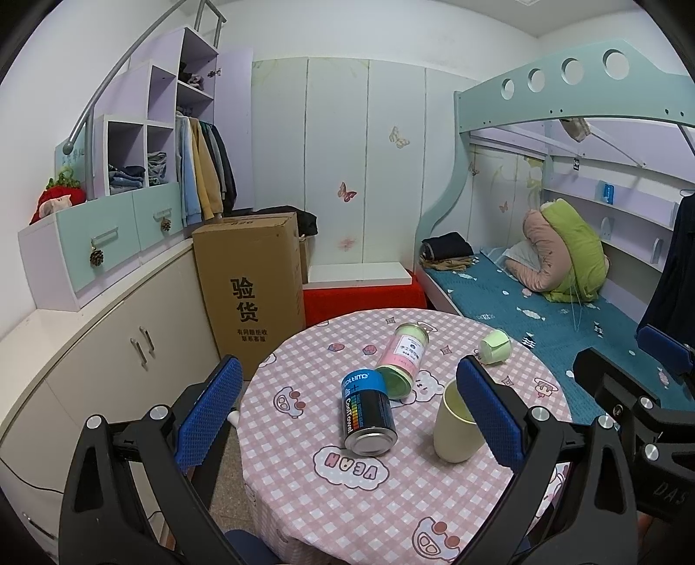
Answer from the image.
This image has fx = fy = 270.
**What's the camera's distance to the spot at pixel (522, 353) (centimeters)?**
46.7 centimeters

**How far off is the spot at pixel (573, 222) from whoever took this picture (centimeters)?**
117.5 centimeters

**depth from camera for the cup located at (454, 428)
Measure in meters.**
0.243 meters

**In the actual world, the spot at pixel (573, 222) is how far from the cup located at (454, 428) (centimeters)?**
165.9 centimeters

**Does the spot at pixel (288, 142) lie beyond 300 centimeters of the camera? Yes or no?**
no

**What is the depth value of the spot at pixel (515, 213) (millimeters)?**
1810 millimeters

